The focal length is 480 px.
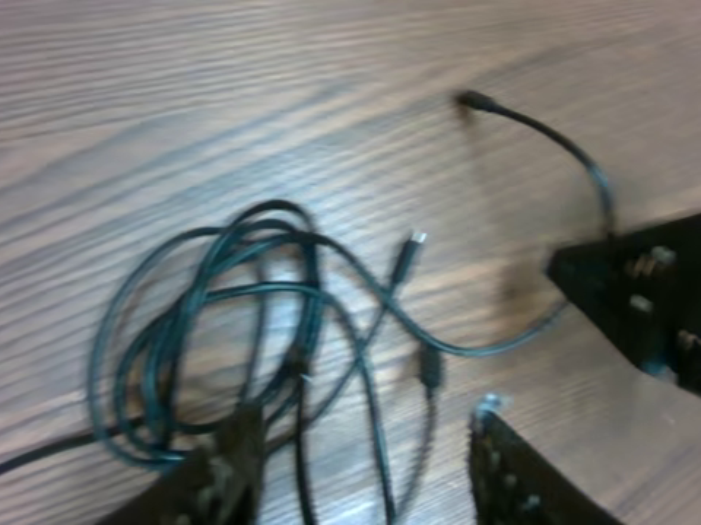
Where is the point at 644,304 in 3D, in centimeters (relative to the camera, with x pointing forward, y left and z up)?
(18.5, -11.9, -1.7)

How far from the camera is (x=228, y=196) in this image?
25.0 cm

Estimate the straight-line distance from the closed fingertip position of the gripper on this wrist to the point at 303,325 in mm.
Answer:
158

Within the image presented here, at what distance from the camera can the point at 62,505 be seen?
21.7cm

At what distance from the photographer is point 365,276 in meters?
0.26

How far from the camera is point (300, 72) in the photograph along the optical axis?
0.876 ft

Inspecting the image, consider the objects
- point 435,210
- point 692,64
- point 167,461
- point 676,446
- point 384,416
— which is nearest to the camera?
point 167,461

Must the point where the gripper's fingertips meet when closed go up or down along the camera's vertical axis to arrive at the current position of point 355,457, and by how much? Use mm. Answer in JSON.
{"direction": "down", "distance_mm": 69}

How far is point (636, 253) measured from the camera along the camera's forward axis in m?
0.20

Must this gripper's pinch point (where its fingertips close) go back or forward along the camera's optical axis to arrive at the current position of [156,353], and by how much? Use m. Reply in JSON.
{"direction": "forward", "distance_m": 0.130}

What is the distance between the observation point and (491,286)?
280mm

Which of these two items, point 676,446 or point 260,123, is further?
point 676,446

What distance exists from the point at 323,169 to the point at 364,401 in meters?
0.13

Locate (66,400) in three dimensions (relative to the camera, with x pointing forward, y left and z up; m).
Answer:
(0.223, 0.130, -0.063)

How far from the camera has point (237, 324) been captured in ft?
0.80

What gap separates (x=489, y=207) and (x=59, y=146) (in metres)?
0.23

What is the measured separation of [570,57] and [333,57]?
0.543 feet

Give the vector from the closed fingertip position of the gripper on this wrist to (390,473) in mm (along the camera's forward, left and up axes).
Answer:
(158, -18, -80)

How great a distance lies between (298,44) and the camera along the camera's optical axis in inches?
10.58

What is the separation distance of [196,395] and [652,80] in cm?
36.5

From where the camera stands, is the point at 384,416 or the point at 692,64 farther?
the point at 692,64

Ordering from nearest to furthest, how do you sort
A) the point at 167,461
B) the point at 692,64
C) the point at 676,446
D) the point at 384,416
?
the point at 167,461 → the point at 384,416 → the point at 676,446 → the point at 692,64

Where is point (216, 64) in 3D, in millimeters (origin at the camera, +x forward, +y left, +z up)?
(257, 71, 106)

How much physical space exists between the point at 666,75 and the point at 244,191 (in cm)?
31.5

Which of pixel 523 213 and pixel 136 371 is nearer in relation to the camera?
pixel 136 371

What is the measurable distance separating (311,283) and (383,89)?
0.12m

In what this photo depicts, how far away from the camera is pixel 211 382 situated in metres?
0.24
